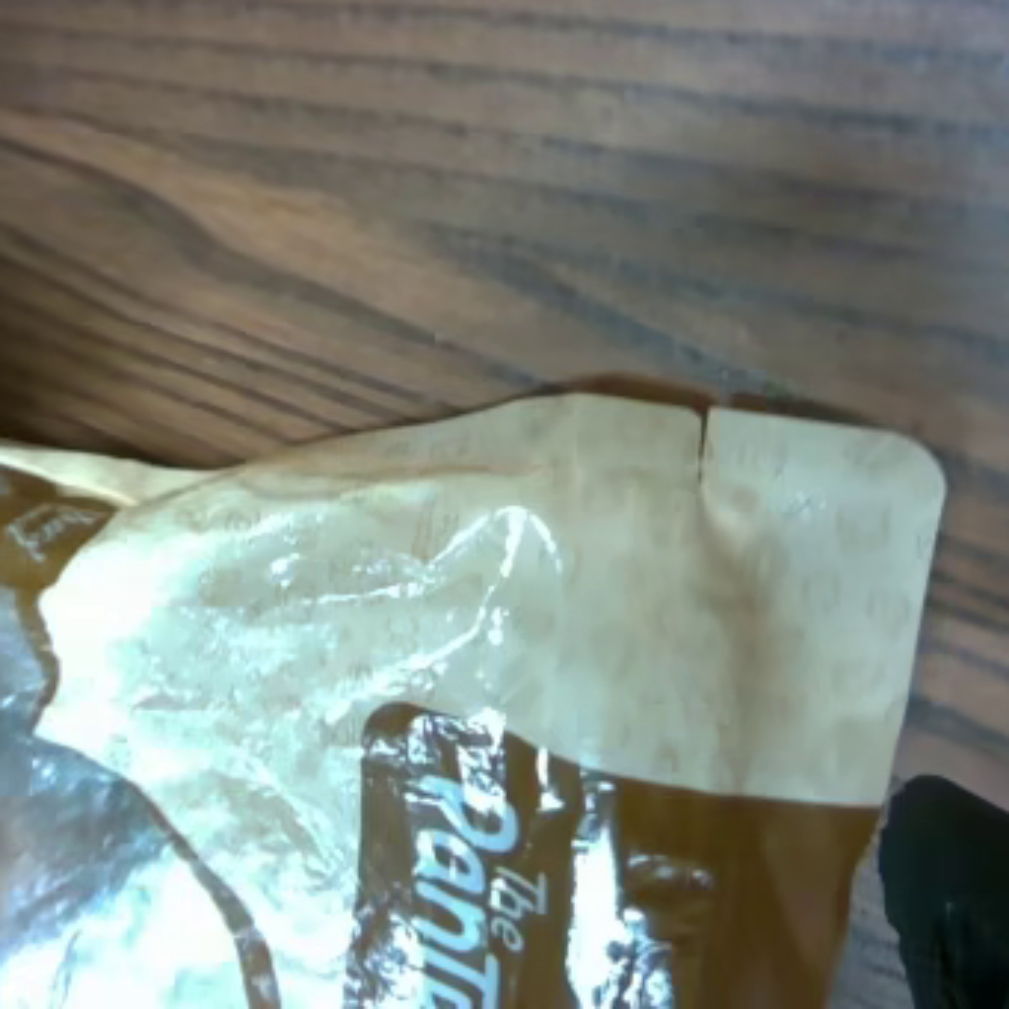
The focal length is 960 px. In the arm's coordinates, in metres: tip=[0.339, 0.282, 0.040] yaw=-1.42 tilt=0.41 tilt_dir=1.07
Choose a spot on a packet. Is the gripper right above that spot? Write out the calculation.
Packet: at (392, 717)
Where the gripper would land: (508, 699)
Error right in the image ≈ -0.016 m
Error up in the image ≈ -0.005 m
Image right, in the arm's axes = (cos(yaw), sin(yaw)) = (cos(-1.42), sin(-1.42)) = (0.150, -0.989)
Image up, in the arm's axes = (-sin(yaw), cos(yaw)) = (0.989, 0.150)
Move = error right · image right + error up · image up = -0.016 · (0.150, -0.989) + (-0.005) · (0.989, 0.150) = (-0.007, 0.015) m
Target = tip + move = (0.339, 0.282) + (-0.007, 0.015) = (0.332, 0.297) m
Length of the move = √((-0.007)² + 0.015²) = 0.017 m
Lined up (within 0.02 m)? 0.017 < 0.02, so yes
